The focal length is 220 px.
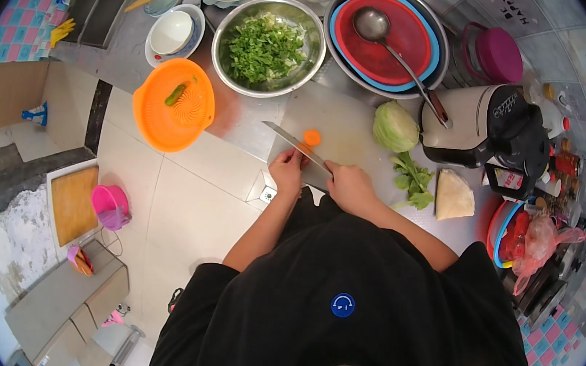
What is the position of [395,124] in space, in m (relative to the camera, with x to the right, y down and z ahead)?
(0.216, -0.125, 0.427)

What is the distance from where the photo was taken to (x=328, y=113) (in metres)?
0.525

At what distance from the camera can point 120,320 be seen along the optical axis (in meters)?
1.885

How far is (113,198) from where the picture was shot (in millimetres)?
1381

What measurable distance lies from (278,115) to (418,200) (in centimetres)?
45.0

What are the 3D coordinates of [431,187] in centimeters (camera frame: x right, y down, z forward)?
(40.8, 1.0, 56.8)

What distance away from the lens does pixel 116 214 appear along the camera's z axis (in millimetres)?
1392

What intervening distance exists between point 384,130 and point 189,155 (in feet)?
4.394

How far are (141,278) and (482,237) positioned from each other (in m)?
2.924

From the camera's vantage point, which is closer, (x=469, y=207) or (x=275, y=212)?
(x=275, y=212)

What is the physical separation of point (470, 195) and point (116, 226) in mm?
2300

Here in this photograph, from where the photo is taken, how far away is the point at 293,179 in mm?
483

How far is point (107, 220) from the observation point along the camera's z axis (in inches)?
57.26

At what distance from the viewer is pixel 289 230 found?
0.422 m

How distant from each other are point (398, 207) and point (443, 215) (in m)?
0.171

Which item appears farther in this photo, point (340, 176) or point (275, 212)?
point (275, 212)

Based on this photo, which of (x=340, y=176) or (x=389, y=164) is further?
(x=389, y=164)

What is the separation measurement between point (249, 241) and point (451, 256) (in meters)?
0.368

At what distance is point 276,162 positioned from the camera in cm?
50.4

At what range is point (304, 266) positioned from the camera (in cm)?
23.2

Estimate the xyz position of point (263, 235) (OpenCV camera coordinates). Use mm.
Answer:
(-55, 97, 407)

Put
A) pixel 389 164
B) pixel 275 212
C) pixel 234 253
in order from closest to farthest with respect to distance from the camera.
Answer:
pixel 234 253, pixel 275 212, pixel 389 164

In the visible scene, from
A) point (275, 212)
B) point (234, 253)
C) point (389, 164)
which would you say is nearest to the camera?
point (234, 253)
